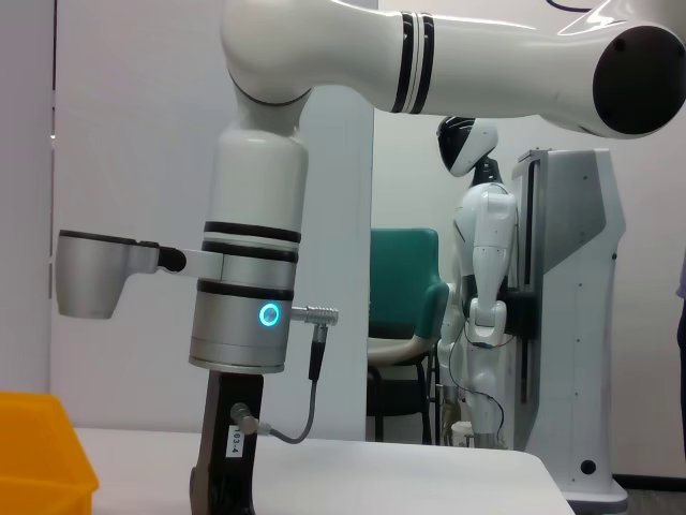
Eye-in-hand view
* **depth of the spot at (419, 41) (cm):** 44
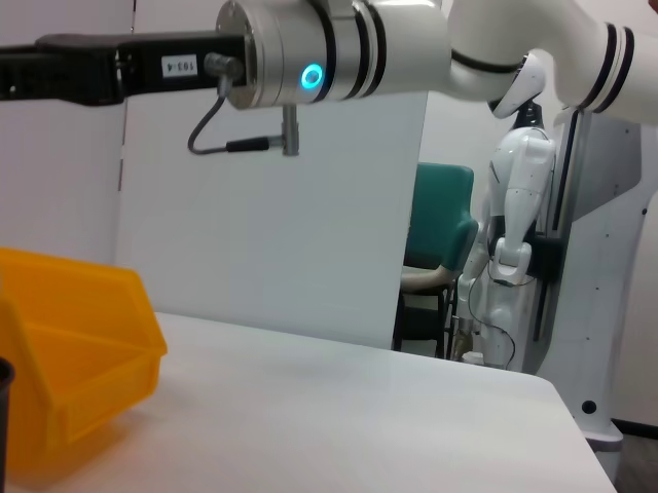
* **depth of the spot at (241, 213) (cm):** 84
